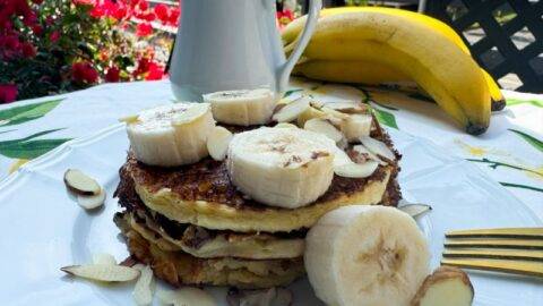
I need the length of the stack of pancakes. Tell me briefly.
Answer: Somewhere around 94 mm.
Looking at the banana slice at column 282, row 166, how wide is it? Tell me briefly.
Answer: Maybe 35 mm.
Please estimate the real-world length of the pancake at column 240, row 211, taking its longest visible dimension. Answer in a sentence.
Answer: It comes to about 94 mm.
